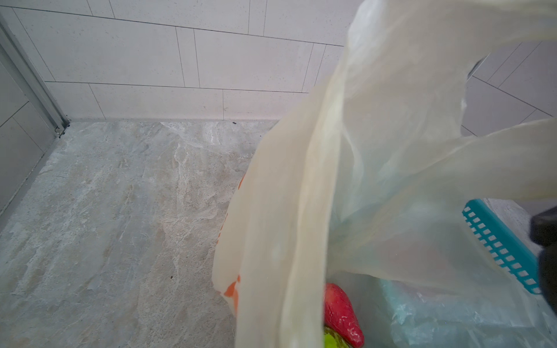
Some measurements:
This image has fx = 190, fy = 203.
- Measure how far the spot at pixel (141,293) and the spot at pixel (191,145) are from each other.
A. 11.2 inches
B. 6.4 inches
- A
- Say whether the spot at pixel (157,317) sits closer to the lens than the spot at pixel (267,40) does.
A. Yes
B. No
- A
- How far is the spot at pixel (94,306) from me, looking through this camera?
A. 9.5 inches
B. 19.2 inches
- A
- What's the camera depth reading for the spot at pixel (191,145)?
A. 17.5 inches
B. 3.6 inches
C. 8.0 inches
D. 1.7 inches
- A
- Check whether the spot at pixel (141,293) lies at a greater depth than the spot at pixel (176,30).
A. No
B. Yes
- A
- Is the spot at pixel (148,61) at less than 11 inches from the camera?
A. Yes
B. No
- B
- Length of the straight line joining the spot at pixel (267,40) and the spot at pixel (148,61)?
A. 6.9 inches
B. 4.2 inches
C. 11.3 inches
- C
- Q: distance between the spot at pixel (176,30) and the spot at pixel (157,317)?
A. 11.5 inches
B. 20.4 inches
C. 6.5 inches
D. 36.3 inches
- B
